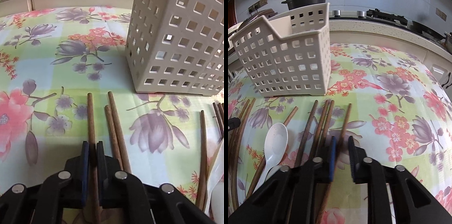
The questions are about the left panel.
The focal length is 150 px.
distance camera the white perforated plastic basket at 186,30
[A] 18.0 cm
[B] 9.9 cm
B

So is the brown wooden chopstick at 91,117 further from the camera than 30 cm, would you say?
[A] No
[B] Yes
A

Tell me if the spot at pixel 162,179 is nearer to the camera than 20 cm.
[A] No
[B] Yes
B

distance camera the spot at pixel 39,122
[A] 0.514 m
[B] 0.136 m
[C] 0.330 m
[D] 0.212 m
B

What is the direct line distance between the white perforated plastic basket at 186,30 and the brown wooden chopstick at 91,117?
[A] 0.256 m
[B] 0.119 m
B

